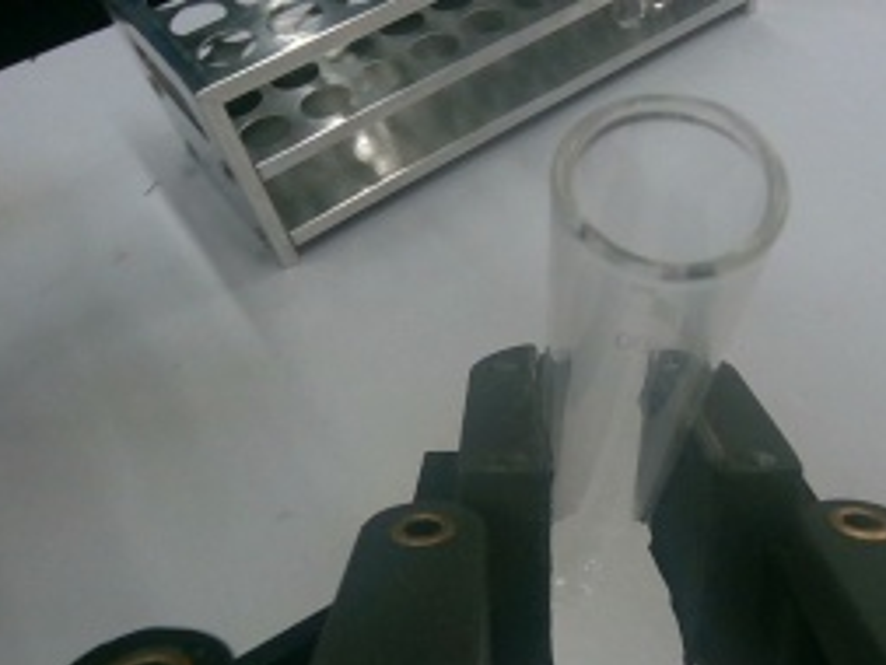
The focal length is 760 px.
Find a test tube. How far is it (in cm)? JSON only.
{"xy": [670, 173], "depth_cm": 7.3}
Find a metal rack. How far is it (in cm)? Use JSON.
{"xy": [327, 96], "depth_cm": 26.1}
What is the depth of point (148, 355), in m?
0.266
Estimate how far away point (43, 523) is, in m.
0.231
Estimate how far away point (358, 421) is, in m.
0.240
